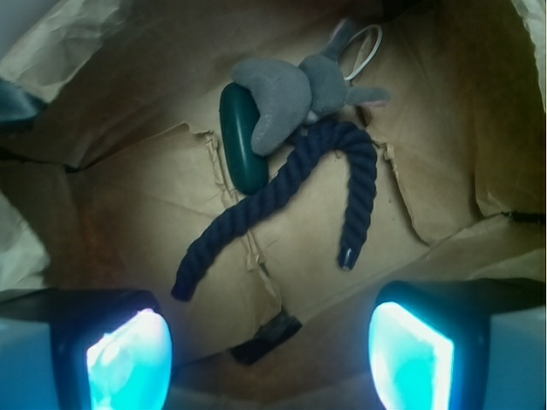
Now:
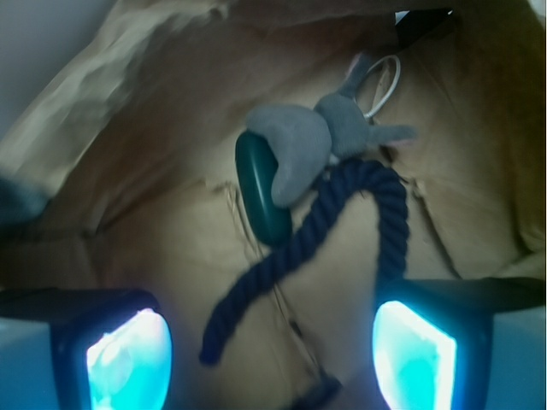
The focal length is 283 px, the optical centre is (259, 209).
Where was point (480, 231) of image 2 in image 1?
[440, 196]
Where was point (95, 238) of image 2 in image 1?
[77, 176]
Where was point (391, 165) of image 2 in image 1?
[365, 128]
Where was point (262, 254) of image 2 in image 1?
[238, 200]
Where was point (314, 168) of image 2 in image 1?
[293, 120]
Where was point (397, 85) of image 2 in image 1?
[377, 53]
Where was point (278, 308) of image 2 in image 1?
[249, 253]
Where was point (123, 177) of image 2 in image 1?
[109, 116]
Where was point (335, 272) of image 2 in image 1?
[305, 224]
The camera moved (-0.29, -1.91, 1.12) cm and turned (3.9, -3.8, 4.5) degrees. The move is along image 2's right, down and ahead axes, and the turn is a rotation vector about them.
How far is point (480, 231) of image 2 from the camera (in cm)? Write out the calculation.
Match in image 1: (440, 196)
Lens distortion: too large to triangulate
Estimated depth: about 16.1 cm
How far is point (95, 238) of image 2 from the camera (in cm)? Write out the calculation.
Match in image 1: (77, 176)
Lens distortion: too large to triangulate
Estimated depth: about 17.9 cm
